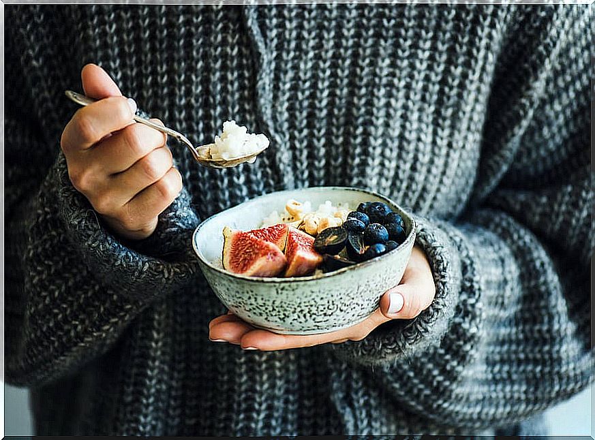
estimated 3D distance, the metal spoon at pixel 180,137 to the bowl of food at pixel 304,256 (inches): 5
camera range to the ceramic bowl at pixel 300,293 (inches): 22
more distant of the bowl of food at pixel 304,256 / the spot at pixel 510,360: spot at pixel 510,360
the ribbed knit cuff at pixel 426,321 camera depth (inches): 25
farther from viewpoint the spoon bowl at pixel 223,162 vs the spot at pixel 382,86: spot at pixel 382,86
the spot at pixel 177,322 camera distance (inches): 30
